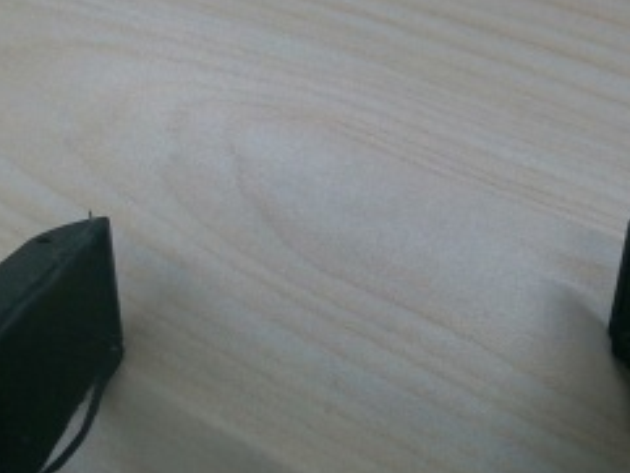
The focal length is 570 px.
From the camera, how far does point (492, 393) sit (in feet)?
0.319

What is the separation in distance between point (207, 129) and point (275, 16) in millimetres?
35

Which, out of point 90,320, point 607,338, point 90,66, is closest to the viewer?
point 90,320

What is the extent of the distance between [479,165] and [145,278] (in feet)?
0.228

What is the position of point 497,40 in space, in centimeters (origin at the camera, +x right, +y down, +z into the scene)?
(4.2, -4.6, 13.0)

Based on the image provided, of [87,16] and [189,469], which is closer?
[189,469]

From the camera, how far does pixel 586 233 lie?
0.109m

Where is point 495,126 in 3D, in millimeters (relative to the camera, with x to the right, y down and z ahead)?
(38, -23, 119)

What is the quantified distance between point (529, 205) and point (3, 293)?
0.301 ft

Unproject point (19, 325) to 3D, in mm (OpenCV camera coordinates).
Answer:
(-32, 10, 63)

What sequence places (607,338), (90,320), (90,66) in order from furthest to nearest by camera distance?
(90,66), (607,338), (90,320)

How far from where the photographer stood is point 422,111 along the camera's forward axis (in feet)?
0.398

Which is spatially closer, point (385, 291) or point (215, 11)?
point (385, 291)

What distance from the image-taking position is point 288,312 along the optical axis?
10.3cm

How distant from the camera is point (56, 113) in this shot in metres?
0.121

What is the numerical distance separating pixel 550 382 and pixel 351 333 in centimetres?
3.5

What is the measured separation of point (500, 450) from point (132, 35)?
0.380 ft

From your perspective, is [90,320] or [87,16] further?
[87,16]

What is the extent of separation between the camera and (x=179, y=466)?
9.3 cm

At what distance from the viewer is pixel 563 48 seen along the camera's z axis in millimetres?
129

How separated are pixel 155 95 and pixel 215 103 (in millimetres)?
14

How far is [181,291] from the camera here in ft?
0.343

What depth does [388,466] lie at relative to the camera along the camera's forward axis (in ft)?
0.304
